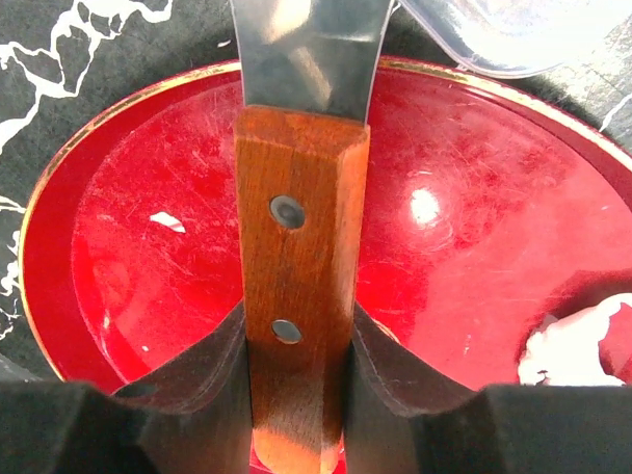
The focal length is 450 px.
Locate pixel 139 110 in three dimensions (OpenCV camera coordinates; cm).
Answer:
(-6.0, -4.3, 15.2)

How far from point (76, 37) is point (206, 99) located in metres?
0.05

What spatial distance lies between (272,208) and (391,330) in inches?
5.61

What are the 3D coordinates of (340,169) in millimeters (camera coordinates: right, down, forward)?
(4, -11, 77)

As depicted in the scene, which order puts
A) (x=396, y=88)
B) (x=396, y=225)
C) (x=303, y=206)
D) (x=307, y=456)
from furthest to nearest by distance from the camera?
(x=396, y=225), (x=396, y=88), (x=307, y=456), (x=303, y=206)

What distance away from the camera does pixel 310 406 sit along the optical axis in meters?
0.11

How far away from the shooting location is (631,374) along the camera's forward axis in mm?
202

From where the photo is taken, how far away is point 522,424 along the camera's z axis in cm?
3.3

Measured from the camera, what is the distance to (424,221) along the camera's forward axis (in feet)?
0.58

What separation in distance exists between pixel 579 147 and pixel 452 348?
0.360 feet

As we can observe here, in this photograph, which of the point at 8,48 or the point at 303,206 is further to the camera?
the point at 8,48

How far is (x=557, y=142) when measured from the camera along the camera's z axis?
0.15 metres

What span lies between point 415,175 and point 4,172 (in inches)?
7.11

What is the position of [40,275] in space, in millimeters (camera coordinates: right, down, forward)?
(-129, 18, 205)

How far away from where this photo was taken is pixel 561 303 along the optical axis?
0.19 m

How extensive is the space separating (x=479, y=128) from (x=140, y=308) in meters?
0.18

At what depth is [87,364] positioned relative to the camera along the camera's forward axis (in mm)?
251

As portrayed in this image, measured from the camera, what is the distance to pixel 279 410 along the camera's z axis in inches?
4.36

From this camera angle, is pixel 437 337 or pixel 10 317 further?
pixel 10 317

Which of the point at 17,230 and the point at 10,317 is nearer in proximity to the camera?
the point at 17,230

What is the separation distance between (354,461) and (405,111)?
0.355 ft

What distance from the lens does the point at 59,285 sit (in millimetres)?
220

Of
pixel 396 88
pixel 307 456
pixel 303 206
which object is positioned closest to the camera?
pixel 303 206
